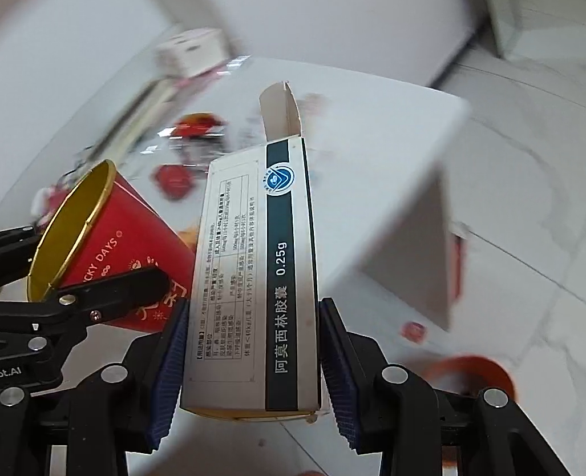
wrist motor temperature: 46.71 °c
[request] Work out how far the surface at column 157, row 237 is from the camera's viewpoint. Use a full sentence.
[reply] The surface at column 157, row 237 sits 14.4 centimetres from the camera.
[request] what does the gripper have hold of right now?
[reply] a white box of capsules
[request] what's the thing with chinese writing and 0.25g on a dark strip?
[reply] a medicine box
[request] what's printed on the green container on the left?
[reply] it's red, not green, and says "...cky days"
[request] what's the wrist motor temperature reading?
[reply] the wrist motor is reading 46.71 °c.
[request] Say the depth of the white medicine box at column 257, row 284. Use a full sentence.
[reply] In camera coordinates, the white medicine box at column 257, row 284 has a depth of 10.8 centimetres.
